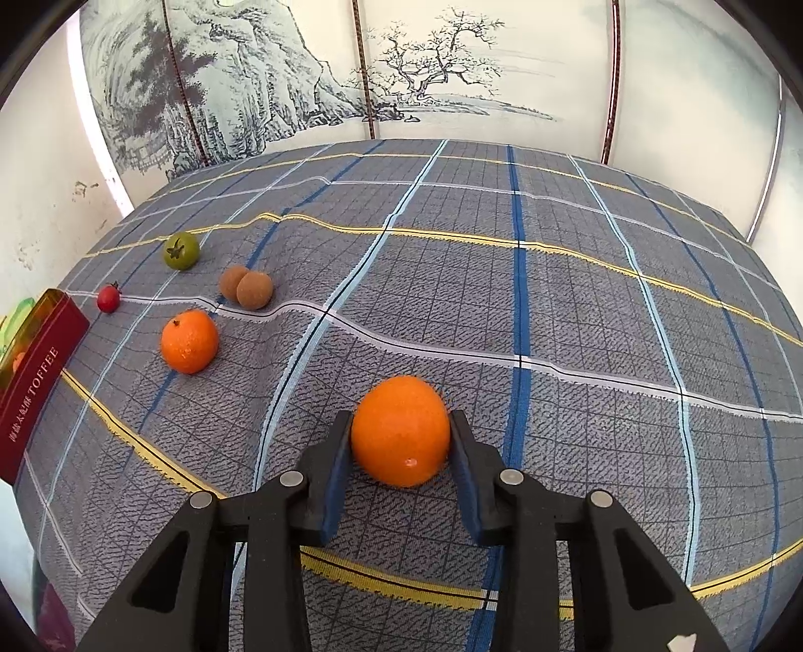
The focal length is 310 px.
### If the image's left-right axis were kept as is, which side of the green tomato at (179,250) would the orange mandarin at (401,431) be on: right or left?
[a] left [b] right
b

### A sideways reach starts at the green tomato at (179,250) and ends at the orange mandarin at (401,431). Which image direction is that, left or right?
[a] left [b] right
b

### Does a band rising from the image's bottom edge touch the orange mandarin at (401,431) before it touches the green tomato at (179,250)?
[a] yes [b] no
a

